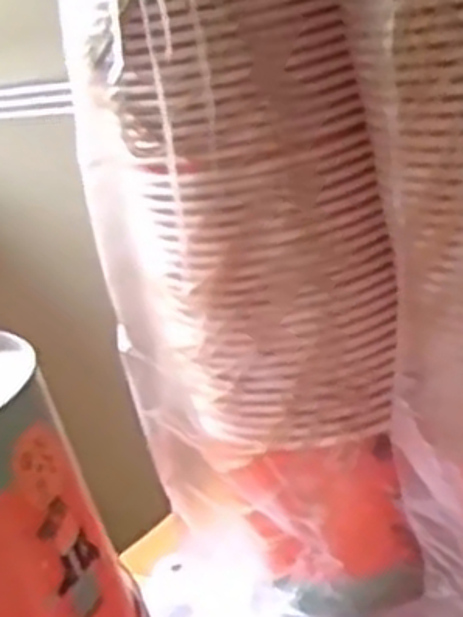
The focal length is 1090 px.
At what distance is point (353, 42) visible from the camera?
0.56 m

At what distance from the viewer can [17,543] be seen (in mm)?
401

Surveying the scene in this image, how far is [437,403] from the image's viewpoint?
54.3 centimetres

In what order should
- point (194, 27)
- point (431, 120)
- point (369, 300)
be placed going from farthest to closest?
point (369, 300) → point (194, 27) → point (431, 120)

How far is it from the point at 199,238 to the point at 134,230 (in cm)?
5.7

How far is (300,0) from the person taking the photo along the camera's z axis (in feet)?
1.80

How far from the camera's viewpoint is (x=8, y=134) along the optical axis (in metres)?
1.23

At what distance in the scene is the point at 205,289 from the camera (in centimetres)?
61.5

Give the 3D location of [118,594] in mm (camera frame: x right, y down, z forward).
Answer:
(-46, 117, 452)

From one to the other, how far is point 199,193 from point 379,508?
0.22 meters

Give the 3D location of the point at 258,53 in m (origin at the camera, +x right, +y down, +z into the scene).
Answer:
(0.014, -0.130, 0.555)

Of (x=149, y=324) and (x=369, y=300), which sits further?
(x=149, y=324)

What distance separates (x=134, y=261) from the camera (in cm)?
65.3

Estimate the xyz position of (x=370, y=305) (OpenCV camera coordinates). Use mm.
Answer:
(78, -2, 609)

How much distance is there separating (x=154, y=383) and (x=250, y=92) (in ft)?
0.63

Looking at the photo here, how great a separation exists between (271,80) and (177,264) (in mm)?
119

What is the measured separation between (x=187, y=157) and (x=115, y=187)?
6.2 cm

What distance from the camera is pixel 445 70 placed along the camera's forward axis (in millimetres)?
478

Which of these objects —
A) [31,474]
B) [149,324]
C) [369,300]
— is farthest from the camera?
[149,324]

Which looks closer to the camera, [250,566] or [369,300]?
[369,300]

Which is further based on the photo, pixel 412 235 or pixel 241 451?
pixel 241 451

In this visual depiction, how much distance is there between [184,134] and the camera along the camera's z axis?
573 mm
